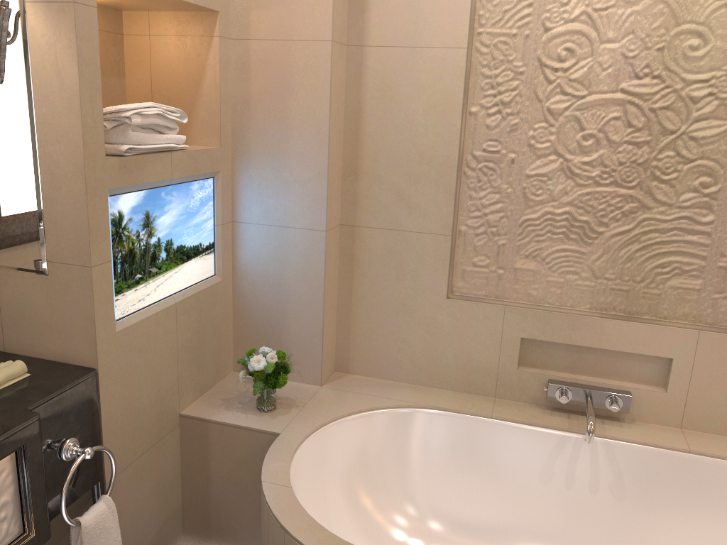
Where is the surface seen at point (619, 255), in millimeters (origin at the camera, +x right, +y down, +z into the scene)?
(873, -57, 2147)

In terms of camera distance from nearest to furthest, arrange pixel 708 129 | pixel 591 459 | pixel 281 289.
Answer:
pixel 708 129 → pixel 591 459 → pixel 281 289

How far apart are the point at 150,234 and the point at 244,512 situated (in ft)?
3.29

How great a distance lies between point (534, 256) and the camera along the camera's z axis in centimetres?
222

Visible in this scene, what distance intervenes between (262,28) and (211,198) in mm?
605

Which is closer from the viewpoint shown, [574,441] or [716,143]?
[716,143]

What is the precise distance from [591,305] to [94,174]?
5.39ft

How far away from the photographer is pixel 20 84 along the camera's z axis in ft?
5.11

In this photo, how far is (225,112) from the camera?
2.20m

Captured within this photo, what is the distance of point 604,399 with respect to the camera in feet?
7.24

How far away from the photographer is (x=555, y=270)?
222 cm

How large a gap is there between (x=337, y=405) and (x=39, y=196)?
3.87 ft

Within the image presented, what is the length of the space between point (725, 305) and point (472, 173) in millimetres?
945

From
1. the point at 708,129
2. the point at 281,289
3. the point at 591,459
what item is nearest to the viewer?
the point at 708,129

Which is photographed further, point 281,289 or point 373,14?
point 281,289

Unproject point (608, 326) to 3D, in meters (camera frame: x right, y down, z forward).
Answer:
(0.85, 0.19, 2.19)

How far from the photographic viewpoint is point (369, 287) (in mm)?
2405

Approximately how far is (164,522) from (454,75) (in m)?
1.80

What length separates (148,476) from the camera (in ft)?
6.57

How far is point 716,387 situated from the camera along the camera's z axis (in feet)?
6.99

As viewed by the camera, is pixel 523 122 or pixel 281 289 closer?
pixel 523 122

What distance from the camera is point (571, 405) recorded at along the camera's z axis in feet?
7.51

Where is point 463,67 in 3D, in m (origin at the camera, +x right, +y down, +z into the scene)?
(0.34, -0.69, 2.12)
